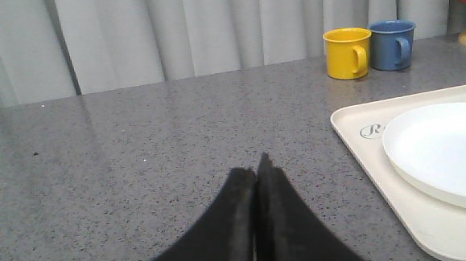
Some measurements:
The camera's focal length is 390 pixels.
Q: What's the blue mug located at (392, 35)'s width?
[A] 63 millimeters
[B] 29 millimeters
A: [A]
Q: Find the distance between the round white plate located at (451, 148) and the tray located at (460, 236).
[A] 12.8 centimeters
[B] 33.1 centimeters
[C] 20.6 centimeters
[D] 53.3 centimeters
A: [A]
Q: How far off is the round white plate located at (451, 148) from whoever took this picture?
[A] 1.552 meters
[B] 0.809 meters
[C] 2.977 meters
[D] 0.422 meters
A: [D]
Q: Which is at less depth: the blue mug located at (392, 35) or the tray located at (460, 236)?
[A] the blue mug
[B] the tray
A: [B]
